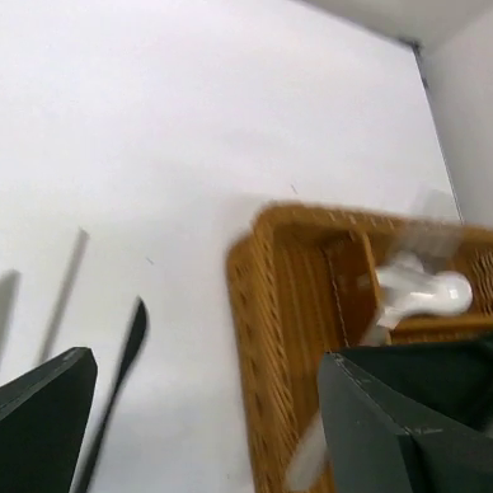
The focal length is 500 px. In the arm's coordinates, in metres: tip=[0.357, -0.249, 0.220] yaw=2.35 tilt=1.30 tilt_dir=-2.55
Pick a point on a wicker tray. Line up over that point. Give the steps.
Wicker tray: at (300, 306)
Spot straight below the gripper: (29, 426)
Gap right in the picture ≈ 0.215 m
Gap up in the picture ≈ 0.119 m
Picture right, in the arm's axes = (cos(yaw), sin(yaw)) = (cos(2.35), sin(2.35)) = (-0.703, 0.711)
Picture up, in the arm's axes = (-sin(yaw), cos(yaw)) = (-0.711, -0.703)
Move = gap right × picture right + gap up × picture up = 0.215 × (-0.703, 0.711) + 0.119 × (-0.711, -0.703) = (-0.236, 0.069) m
Target = tip + move = (0.357, -0.249) + (-0.236, 0.069) = (0.121, -0.180) m
Distance to move = √((-0.236)² + 0.069²) = 0.246 m
Lined up before moving (within 0.02 m)? 0.246 ≥ 0.02, so no
